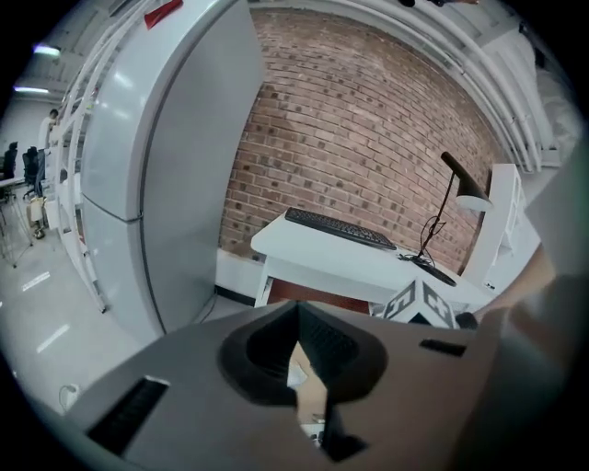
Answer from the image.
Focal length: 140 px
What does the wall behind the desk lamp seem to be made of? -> Reddish-brown brick.
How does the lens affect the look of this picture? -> Strong fisheye distortion with dark corners.
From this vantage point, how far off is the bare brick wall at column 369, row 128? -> 63.2 cm
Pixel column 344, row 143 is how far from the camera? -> 67.0 cm
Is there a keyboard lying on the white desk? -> Yes, a dark keyboard is lying on the desk.
